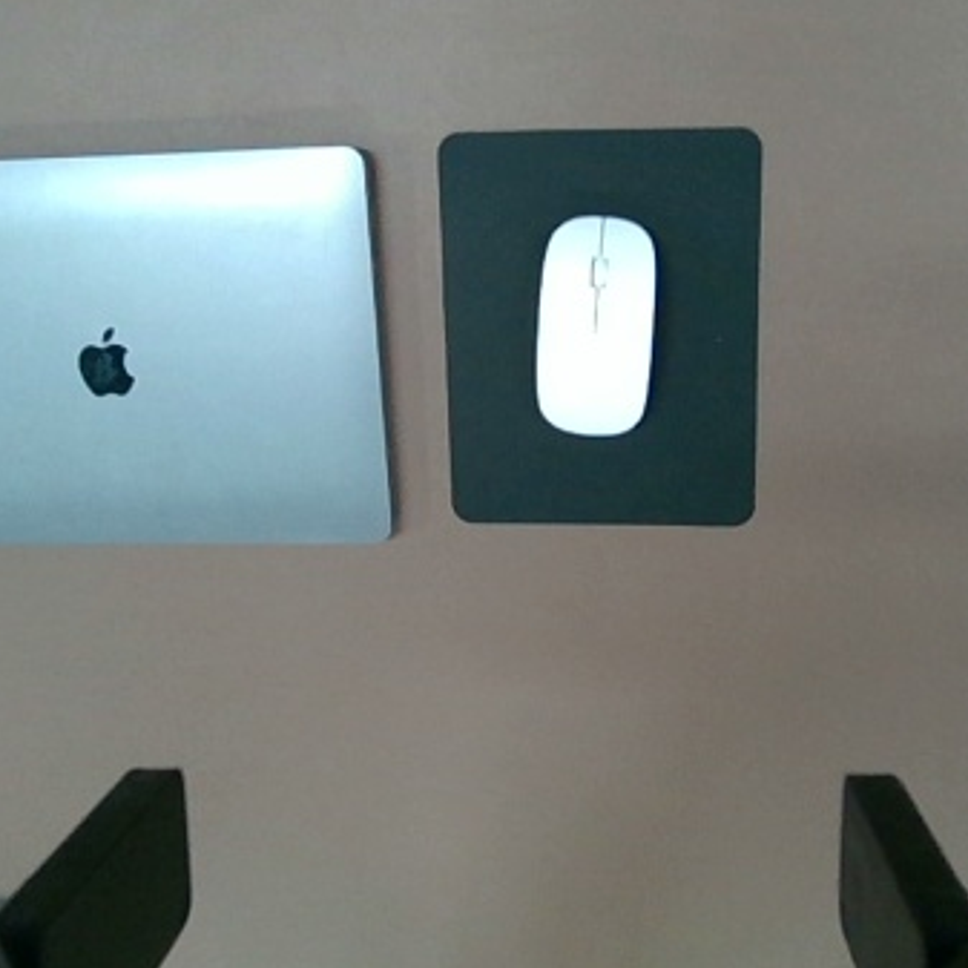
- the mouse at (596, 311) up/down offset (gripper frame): 77 mm up
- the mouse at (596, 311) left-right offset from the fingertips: 16 mm right
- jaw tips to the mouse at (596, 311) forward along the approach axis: 408 mm
